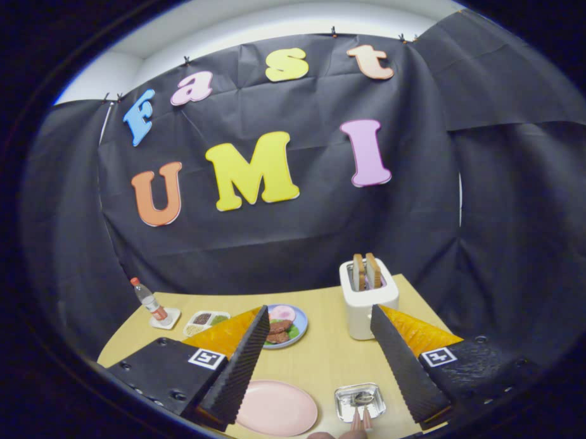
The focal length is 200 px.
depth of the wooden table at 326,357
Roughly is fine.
about 37 centimetres
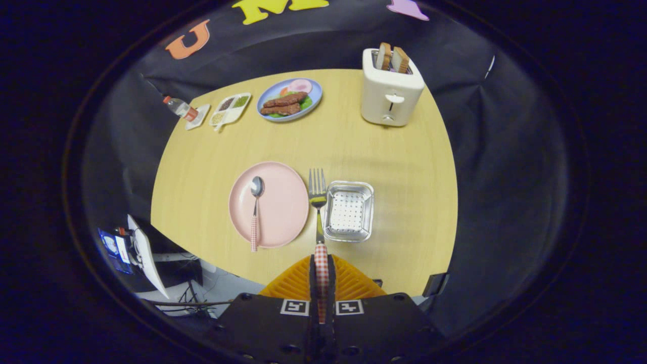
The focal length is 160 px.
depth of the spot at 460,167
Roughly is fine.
about 32 centimetres
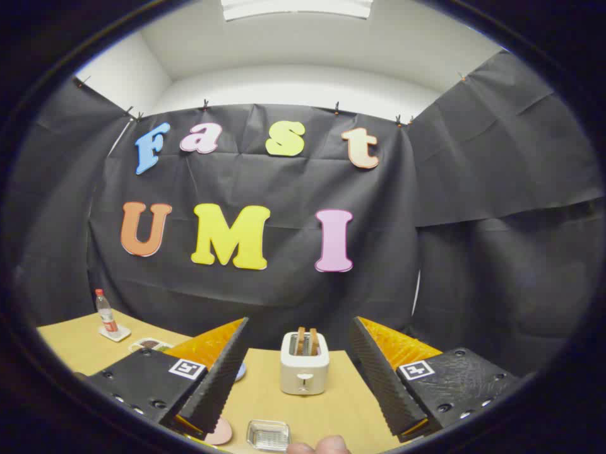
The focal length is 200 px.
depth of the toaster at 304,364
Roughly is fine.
about 35 centimetres
